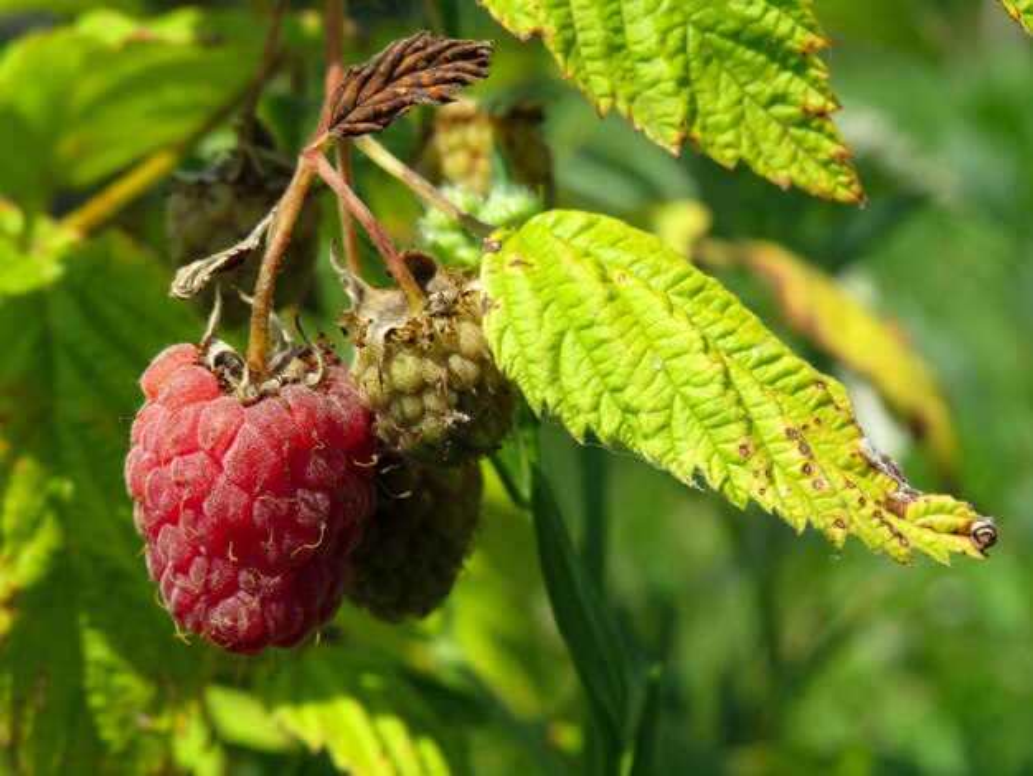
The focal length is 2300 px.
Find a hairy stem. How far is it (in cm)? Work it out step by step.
Pixel: (273, 266)
Edge pixels: (249, 373), (302, 157)
Size in pixels = √((302 - 249)² + (373 - 157)²) = 222 px
Physical size ≈ 1.6 cm
Depth = focal length · physical size / size in pixels = 2300 · 1.6 / 222 = 16.6 cm
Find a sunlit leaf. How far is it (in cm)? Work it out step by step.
Pixel: (695, 385)
Edge pixels: (492, 251), (977, 553)
Size in pixels = √((977 - 492)² + (553 - 251)²) = 571 px
Physical size ≈ 3.9 cm
Depth = focal length · physical size / size in pixels = 2300 · 3.9 / 571 = 15.7 cm
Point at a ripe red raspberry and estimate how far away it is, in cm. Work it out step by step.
Pixel: (248, 501)
Edge pixels: (192, 345), (281, 646)
Size in pixels = √((281 - 192)² + (646 - 345)²) = 314 px
Physical size ≈ 2.2 cm
Depth = focal length · physical size / size in pixels = 2300 · 2.2 / 314 = 16.1 cm
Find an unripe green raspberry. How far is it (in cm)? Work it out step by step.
Pixel: (429, 370)
Edge pixels: (405, 256), (467, 461)
Size in pixels = √((467 - 405)² + (461 - 256)²) = 214 px
Physical size ≈ 1.5 cm
Depth = focal length · physical size / size in pixels = 2300 · 1.5 / 214 = 16.1 cm
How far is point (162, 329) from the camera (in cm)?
21.0
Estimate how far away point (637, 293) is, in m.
0.160
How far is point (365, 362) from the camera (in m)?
0.164
